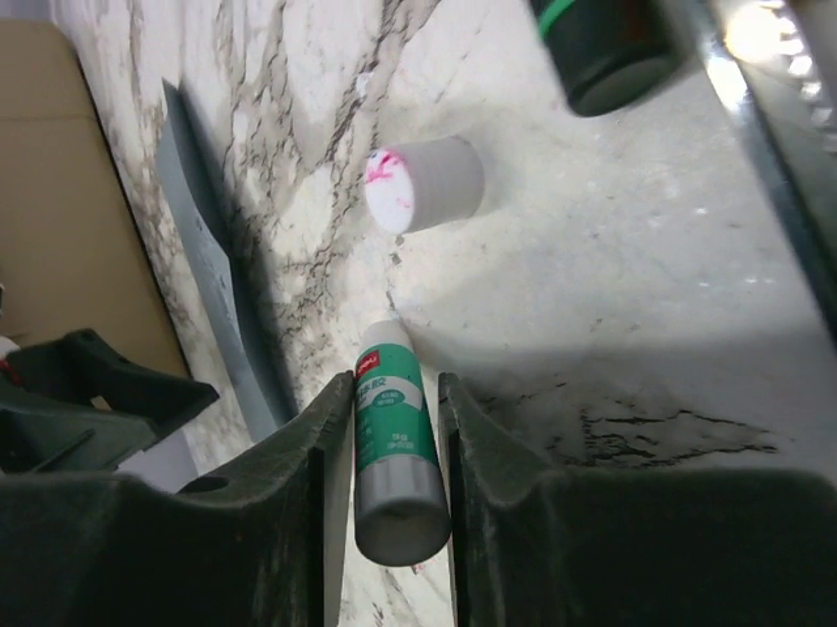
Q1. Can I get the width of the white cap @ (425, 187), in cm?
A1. 1.9 cm

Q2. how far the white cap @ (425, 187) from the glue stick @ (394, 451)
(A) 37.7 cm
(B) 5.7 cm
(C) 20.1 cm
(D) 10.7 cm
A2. B

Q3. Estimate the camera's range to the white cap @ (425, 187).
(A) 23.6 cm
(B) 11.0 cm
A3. B

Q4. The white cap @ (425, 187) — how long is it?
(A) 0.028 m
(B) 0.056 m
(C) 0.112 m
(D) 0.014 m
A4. A

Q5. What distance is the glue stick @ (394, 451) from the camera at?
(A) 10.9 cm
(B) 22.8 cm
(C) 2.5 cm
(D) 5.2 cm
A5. A

